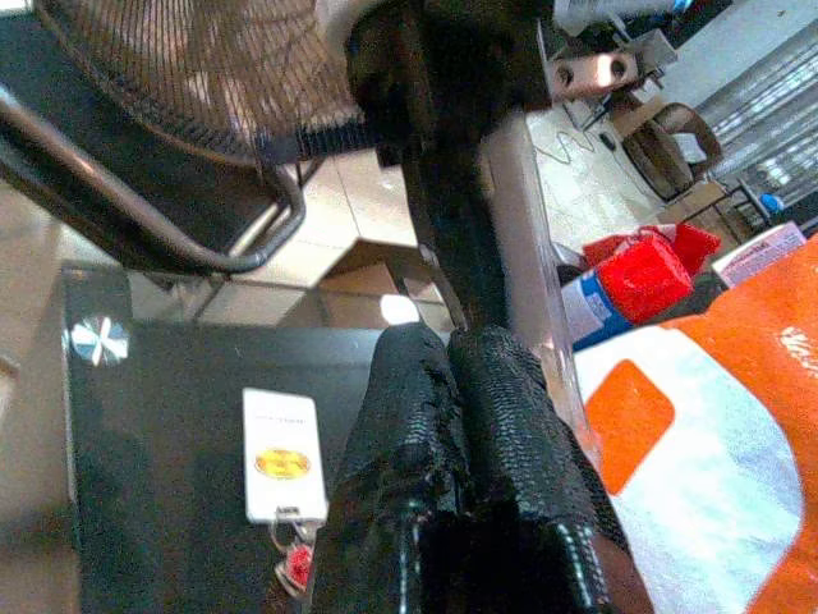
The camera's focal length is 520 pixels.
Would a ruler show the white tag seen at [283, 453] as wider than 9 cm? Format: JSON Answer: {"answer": false}
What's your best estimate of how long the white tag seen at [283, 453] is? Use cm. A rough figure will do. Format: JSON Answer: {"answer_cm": 8}
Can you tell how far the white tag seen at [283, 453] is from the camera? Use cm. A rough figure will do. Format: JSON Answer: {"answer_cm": 31}
